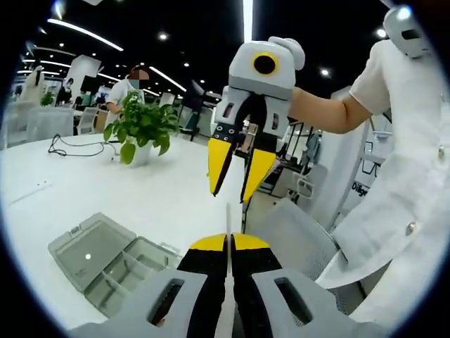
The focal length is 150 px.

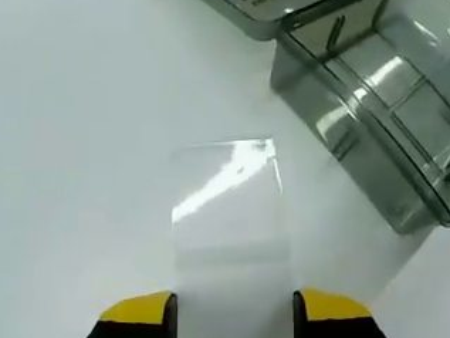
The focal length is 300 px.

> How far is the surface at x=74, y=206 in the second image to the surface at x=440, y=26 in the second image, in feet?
0.9
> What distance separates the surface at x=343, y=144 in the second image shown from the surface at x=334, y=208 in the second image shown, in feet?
0.1
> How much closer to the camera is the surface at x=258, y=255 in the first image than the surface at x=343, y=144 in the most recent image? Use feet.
0.2
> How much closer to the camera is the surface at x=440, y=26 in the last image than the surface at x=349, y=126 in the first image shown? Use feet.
0.4
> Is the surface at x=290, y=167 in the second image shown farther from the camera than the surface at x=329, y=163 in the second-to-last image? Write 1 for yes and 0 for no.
0
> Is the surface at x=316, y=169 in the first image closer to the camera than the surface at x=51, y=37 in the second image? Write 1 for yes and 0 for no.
0
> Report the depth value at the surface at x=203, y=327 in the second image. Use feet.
0.4
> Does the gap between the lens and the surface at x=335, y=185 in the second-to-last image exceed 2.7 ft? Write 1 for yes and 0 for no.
1
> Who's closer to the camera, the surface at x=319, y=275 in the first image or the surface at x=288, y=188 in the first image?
surface at x=319, y=275 in the first image
